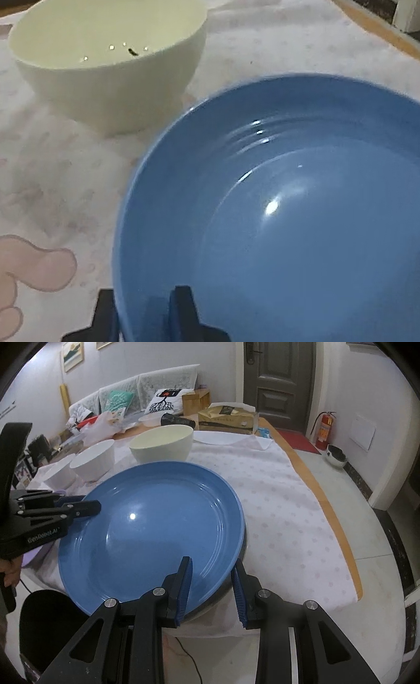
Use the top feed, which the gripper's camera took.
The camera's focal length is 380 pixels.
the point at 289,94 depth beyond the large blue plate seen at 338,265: 27mm
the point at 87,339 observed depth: 84mm
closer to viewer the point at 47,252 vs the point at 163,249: The point at 163,249
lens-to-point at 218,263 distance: 150mm
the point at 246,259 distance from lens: 154mm
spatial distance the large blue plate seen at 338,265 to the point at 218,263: 55mm
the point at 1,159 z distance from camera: 208mm
